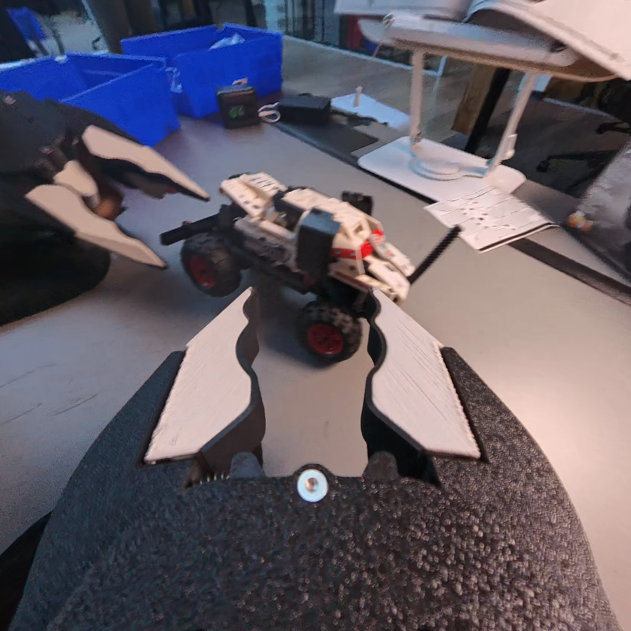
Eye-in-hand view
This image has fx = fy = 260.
closer to camera: the spot at (604, 291) or the spot at (242, 128)? Use a full sentence. The spot at (604, 291) and the spot at (242, 128) differ in depth, and the closer of them is the spot at (604, 291).
closer to camera: the spot at (236, 35) or the spot at (14, 211)? Use a full sentence. The spot at (236, 35) and the spot at (14, 211) differ in depth, and the closer of them is the spot at (14, 211).
closer to camera: the spot at (140, 478) or the spot at (337, 86)? Use a full sentence. The spot at (140, 478) and the spot at (337, 86) differ in depth, and the closer of them is the spot at (140, 478).
What's the z-distance of the spot at (532, 362) from the camera? (Unit: meters) Use a full sentence. The camera's distance to the spot at (532, 362) comes out to 0.232 m.
how far between the spot at (337, 86) and the spot at (604, 291)
(Unit: meters) Use a full sentence. The real-world distance between the spot at (337, 86) and the spot at (604, 291) is approximately 3.766 m.
